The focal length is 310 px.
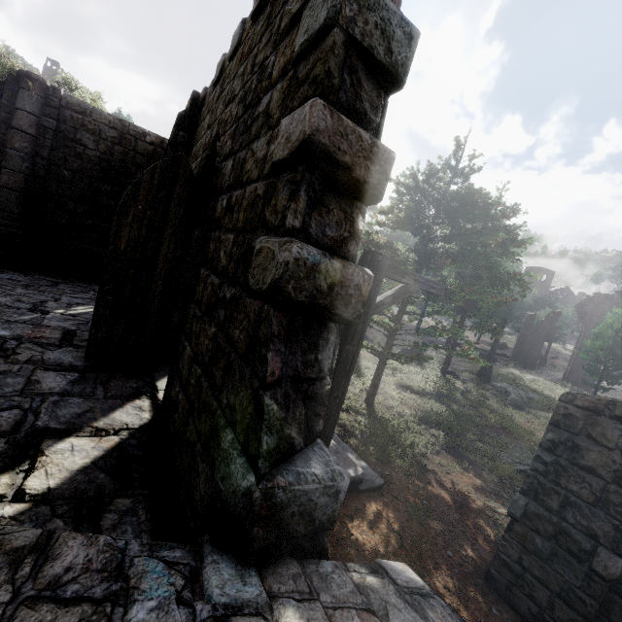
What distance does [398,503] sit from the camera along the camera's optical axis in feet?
22.6

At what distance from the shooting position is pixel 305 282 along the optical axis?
2062mm

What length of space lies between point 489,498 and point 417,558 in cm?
385

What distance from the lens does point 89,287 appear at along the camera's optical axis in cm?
1062

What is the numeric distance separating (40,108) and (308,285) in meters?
13.2

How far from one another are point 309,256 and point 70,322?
7.14 meters

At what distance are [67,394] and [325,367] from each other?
3974mm

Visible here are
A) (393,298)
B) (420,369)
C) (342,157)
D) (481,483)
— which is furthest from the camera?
(420,369)

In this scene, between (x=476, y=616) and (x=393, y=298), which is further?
(x=476, y=616)

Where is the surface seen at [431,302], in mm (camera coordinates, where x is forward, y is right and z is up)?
(10406, 4049, 276)

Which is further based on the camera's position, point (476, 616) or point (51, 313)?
point (51, 313)

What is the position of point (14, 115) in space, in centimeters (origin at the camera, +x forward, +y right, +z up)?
(965, -921, 608)

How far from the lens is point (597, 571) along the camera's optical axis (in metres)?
4.48

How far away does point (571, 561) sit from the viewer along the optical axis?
15.5 ft

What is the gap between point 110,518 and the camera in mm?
2682

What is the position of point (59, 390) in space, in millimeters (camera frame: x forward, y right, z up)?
(4301, -3474, -1095)

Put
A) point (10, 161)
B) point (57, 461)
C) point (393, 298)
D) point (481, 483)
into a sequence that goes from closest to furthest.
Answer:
point (57, 461) < point (393, 298) < point (481, 483) < point (10, 161)

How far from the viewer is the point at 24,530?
145 centimetres

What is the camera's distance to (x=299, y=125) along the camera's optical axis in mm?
2115

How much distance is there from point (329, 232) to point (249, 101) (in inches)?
97.2

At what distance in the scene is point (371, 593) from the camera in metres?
1.89

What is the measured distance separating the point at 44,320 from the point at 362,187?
7.35m

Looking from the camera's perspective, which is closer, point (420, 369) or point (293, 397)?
point (293, 397)
